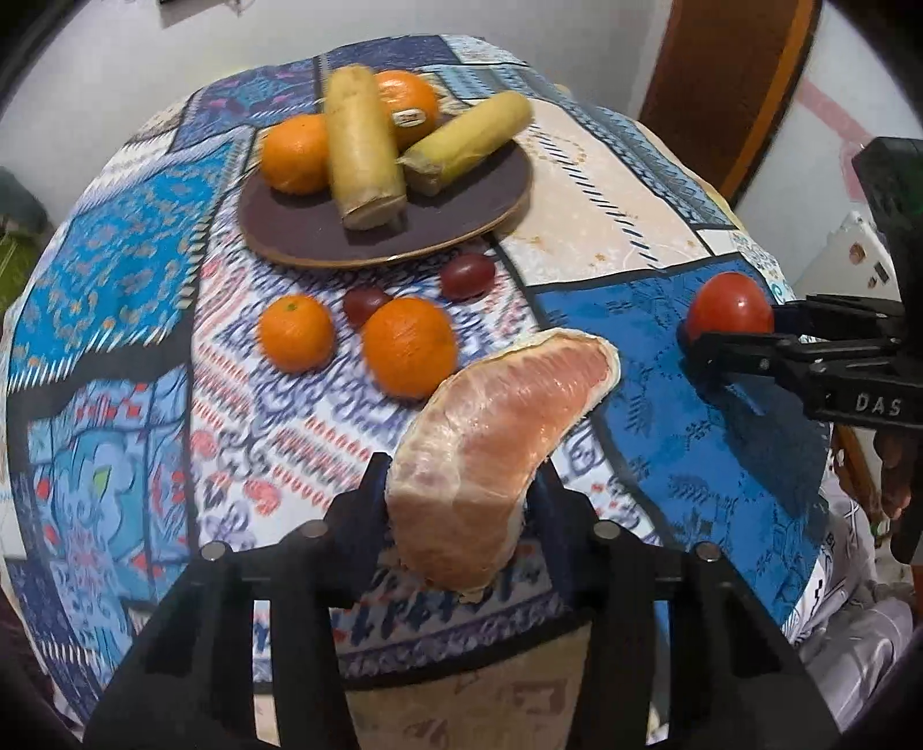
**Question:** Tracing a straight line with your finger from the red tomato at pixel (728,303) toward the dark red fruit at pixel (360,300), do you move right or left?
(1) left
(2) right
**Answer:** 1

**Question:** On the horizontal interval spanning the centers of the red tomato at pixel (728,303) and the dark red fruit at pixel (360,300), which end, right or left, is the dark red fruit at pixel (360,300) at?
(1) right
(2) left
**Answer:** 2

